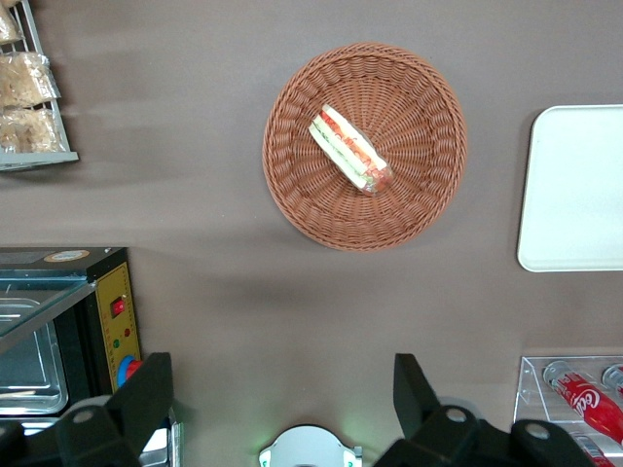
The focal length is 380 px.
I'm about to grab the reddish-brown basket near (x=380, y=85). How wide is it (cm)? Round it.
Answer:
29
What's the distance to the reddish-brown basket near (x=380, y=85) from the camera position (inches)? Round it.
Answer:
22
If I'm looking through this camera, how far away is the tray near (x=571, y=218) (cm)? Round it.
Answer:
61
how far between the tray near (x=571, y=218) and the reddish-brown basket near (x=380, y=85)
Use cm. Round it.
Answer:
38
